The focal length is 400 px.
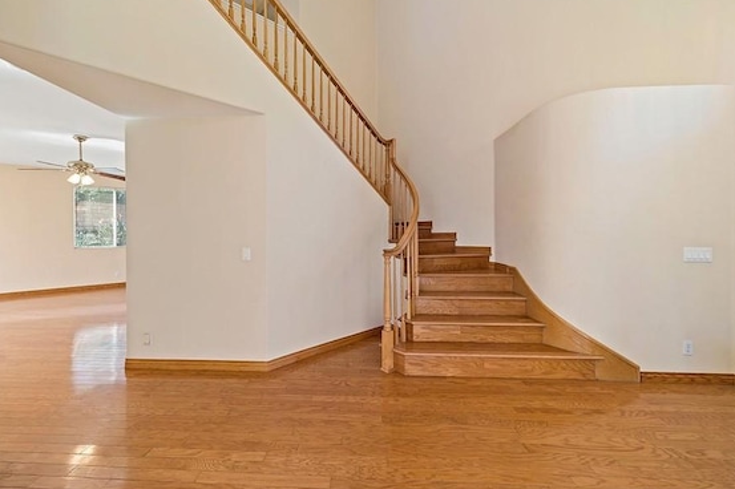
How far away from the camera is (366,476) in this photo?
2.09 m

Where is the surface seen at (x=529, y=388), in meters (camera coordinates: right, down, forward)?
(1.27, 1.13, 3.26)

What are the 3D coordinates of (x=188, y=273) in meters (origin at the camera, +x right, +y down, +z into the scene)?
(-1.66, 0.26, 3.67)

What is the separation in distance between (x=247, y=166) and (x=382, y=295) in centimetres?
229

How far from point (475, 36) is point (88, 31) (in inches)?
170

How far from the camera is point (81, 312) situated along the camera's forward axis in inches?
249

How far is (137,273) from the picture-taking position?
3.69 meters

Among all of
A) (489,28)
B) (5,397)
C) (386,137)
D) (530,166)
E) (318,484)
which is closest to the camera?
(318,484)

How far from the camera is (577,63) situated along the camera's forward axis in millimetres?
4397

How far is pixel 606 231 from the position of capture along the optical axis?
3.47 meters

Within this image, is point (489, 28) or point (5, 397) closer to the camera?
point (5, 397)

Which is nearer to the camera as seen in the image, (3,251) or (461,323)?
(461,323)

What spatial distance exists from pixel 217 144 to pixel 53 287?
7275 millimetres

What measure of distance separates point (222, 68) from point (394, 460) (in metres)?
3.04

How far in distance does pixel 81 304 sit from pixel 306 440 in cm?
661

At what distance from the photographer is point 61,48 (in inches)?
88.5

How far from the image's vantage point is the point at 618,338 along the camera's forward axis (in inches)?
137

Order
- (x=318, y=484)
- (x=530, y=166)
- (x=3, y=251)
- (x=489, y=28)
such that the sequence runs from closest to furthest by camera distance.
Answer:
(x=318, y=484), (x=530, y=166), (x=489, y=28), (x=3, y=251)

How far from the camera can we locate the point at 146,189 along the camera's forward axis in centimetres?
366

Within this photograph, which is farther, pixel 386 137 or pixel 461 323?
pixel 386 137

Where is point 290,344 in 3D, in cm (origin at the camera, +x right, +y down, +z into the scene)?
(-75, 96, 387)

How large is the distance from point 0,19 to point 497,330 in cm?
413

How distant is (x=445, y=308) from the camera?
412cm
